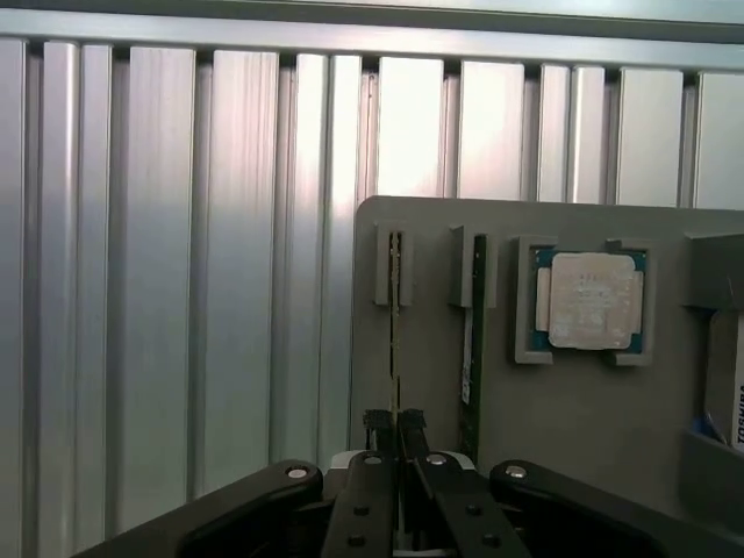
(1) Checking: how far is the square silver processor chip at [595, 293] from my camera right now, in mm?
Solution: Close to 205 millimetres.
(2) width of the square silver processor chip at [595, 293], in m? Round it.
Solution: Looks like 0.04 metres.
